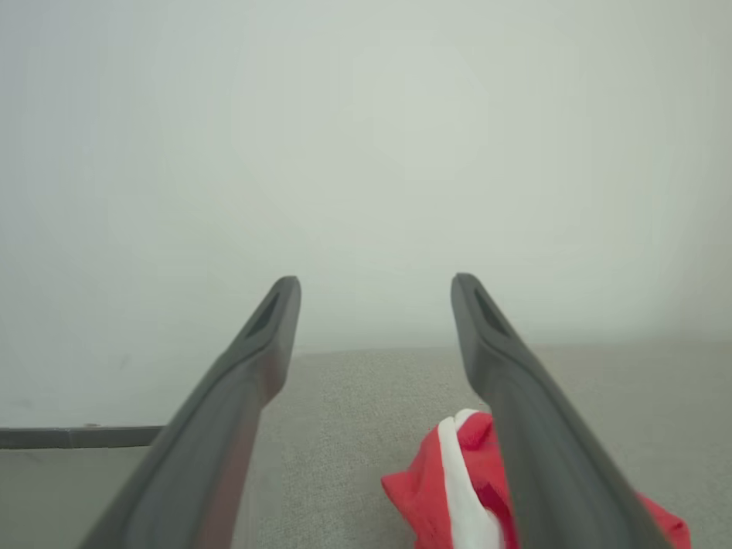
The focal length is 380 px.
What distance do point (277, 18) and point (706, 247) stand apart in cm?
92.7

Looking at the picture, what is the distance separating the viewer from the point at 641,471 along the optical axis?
1.201 feet

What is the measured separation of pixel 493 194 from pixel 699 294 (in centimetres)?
60.3

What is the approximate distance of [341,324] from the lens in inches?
28.00

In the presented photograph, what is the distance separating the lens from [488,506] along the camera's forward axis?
220 mm

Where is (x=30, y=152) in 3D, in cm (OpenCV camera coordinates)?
(-45.4, -16.5, 48.9)

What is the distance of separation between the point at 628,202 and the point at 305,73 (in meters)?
0.613

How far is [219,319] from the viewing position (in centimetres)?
65.7

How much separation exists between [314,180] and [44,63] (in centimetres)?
37.2

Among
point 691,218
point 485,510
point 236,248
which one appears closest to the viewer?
point 485,510

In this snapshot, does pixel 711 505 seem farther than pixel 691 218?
No

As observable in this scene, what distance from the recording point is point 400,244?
2.157 feet

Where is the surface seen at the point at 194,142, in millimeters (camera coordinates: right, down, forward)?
(-241, -185, 526)

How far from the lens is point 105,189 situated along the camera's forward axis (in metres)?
0.529

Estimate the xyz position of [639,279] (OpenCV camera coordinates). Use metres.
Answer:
(0.568, 0.011, 0.803)

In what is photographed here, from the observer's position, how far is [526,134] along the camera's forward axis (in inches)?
24.18

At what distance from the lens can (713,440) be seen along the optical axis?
0.420m

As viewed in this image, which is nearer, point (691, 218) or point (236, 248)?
point (236, 248)

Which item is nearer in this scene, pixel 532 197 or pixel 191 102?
pixel 191 102

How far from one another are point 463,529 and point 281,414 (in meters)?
0.233

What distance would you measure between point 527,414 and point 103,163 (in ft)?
2.037

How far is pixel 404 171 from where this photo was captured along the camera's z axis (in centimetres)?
60.2

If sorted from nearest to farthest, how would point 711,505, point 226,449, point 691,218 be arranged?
1. point 226,449
2. point 711,505
3. point 691,218
